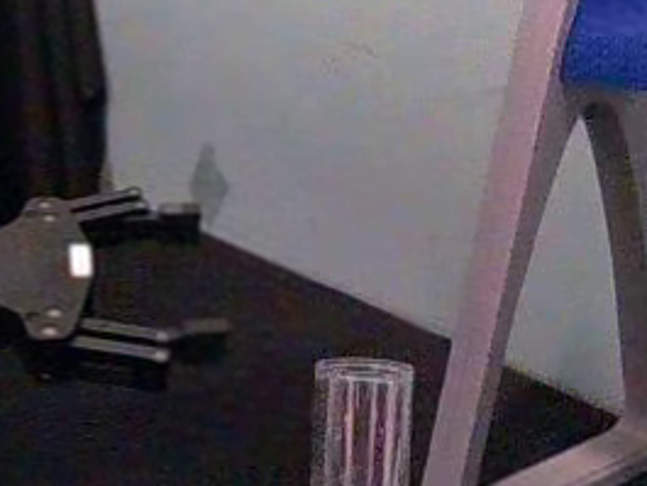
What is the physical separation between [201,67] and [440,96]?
293 millimetres

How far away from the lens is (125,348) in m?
0.36

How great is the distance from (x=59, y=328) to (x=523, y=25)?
0.21 metres

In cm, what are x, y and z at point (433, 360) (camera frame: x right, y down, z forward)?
(7.0, 7.5, 61.1)

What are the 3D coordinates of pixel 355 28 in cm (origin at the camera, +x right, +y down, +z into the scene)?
(2.1, -14.6, 66.0)

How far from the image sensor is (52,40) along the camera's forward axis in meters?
0.96

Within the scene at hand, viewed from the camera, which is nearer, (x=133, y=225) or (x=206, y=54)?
(x=133, y=225)

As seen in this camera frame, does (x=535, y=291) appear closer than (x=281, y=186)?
Yes

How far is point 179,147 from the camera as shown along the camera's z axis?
0.89m

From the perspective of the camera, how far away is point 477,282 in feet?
1.27

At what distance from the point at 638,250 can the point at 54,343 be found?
0.26 metres

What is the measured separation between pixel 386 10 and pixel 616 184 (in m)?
0.26

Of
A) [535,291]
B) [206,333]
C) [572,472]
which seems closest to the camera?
[206,333]

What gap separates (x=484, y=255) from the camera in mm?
387

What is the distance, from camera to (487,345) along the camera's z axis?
385mm

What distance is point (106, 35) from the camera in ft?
3.16

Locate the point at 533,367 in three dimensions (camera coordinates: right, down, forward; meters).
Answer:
(0.127, 0.076, 0.585)

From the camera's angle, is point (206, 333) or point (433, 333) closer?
point (206, 333)

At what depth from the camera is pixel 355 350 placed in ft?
2.05

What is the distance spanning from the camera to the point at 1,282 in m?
0.37

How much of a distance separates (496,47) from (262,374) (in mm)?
240

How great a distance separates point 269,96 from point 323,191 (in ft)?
0.30

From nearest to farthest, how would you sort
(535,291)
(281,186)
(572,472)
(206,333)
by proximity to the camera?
1. (206,333)
2. (572,472)
3. (535,291)
4. (281,186)
